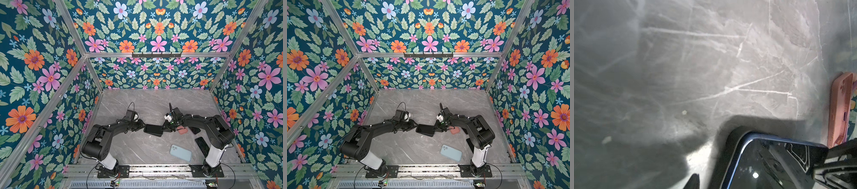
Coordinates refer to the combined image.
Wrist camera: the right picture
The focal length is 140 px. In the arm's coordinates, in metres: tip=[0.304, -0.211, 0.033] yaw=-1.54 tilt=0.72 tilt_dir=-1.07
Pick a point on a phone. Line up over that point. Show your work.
Phone: at (754, 174)
Going straight down, the gripper lands at: (709, 165)
Error right in the picture: about 0.034 m
Error up in the picture: about -0.013 m
Picture right, in the arm's axes = (cos(yaw), sin(yaw)) = (cos(-1.54), sin(-1.54)) = (0.031, -1.000)
Picture up, in the arm's axes = (-sin(yaw), cos(yaw)) = (1.000, 0.031)
Move = error right * picture right + error up * picture up = 0.034 * (0.031, -1.000) + (-0.013) * (1.000, 0.031) = (-0.012, -0.034) m
Goal = tip + move = (0.304, -0.211) + (-0.012, -0.034) = (0.292, -0.245) m
Distance to move = sqrt((-0.012)^2 + (-0.034)^2) = 0.036 m
Lined up to begin with (within 0.02 m)? 0.036 >= 0.02, so no
